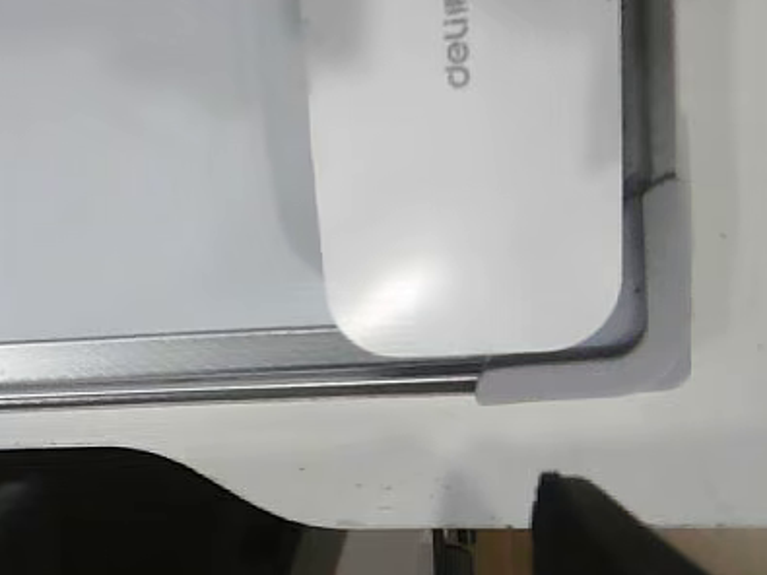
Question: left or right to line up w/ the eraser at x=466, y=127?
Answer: right

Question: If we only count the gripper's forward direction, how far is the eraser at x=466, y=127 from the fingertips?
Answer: about 3.4 inches

